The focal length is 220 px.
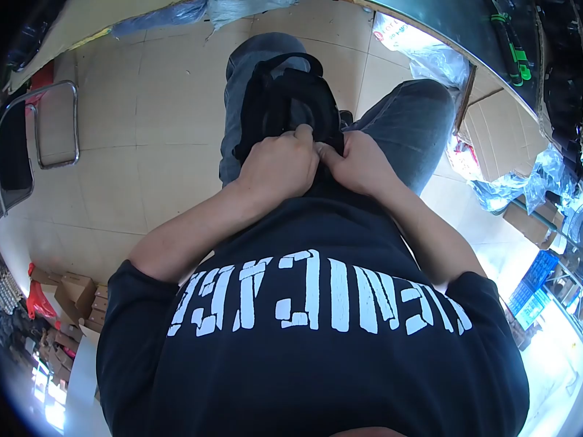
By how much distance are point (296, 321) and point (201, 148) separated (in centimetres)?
98.7

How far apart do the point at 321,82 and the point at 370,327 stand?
25.1cm

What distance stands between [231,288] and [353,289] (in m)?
0.10

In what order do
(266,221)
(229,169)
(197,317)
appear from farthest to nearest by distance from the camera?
1. (229,169)
2. (266,221)
3. (197,317)

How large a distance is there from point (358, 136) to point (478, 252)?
206.0 centimetres

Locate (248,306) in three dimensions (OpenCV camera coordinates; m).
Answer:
(-0.034, 0.066, 0.158)

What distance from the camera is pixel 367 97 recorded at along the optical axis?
3.670ft

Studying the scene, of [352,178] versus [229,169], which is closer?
[352,178]

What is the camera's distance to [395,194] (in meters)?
0.26

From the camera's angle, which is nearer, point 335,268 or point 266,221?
point 335,268

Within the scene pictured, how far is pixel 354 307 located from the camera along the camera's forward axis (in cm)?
16.2

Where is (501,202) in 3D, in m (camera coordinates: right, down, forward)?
(1.298, -0.100, 0.929)

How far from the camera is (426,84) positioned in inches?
13.50

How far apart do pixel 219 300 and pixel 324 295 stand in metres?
0.09

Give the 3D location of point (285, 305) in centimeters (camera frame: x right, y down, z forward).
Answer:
(-0.5, 6.4, 15.5)

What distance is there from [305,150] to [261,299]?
0.577 ft

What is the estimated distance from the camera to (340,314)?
0.16 m

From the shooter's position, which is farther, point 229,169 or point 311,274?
point 229,169

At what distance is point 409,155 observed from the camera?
35.5 cm

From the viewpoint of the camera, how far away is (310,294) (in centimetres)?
16.5

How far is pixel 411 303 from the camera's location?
171 mm

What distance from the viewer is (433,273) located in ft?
0.90

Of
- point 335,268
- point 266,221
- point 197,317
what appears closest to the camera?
point 197,317
